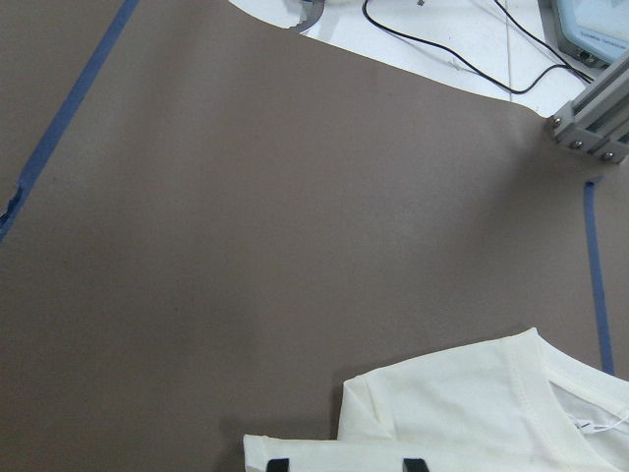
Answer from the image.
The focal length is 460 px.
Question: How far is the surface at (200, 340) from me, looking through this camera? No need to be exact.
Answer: 256mm.

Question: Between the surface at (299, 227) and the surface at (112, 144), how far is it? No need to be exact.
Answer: 132mm.

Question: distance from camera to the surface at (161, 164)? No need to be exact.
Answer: 298mm.

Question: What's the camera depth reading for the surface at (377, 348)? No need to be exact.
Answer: 281mm.

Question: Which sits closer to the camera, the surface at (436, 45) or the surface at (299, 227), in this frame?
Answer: The surface at (299, 227).

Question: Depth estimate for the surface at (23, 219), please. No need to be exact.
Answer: 260mm.

